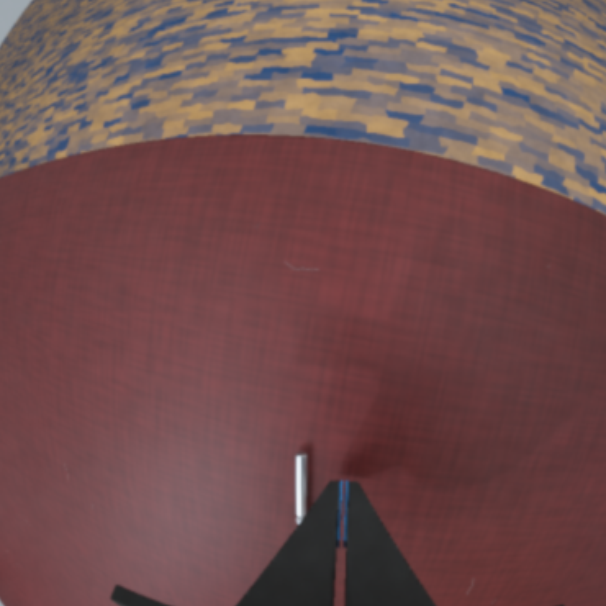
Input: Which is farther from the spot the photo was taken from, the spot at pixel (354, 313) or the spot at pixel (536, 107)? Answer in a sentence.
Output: In this photo, of the spot at pixel (354, 313) and the spot at pixel (536, 107), the more distant one is the spot at pixel (536, 107).
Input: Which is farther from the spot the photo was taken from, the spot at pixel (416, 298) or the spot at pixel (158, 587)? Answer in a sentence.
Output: In this photo, of the spot at pixel (416, 298) and the spot at pixel (158, 587), the more distant one is the spot at pixel (158, 587).
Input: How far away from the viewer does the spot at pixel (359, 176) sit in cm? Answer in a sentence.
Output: The spot at pixel (359, 176) sits 10.7cm from the camera.
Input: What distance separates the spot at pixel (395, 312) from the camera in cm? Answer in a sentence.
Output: The camera is separated from the spot at pixel (395, 312) by 10.4cm.
